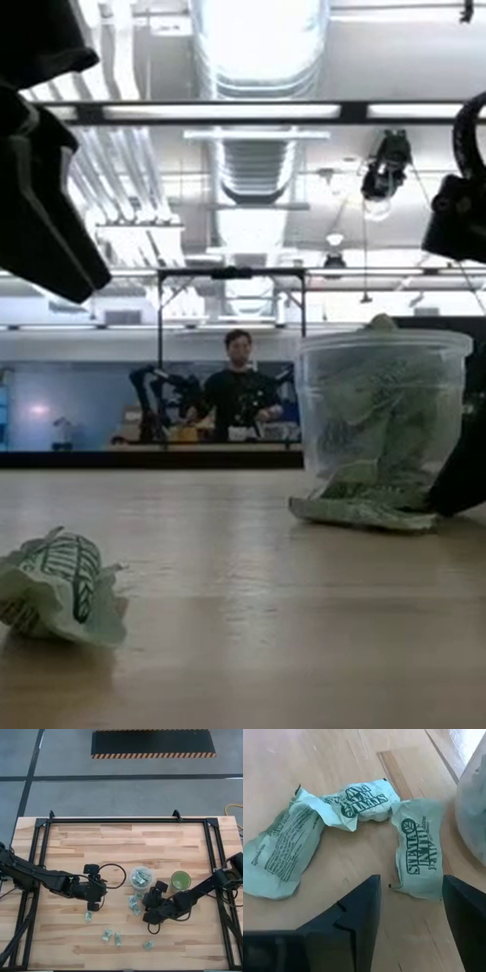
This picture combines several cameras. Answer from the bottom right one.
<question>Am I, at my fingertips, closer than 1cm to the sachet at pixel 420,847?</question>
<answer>no</answer>
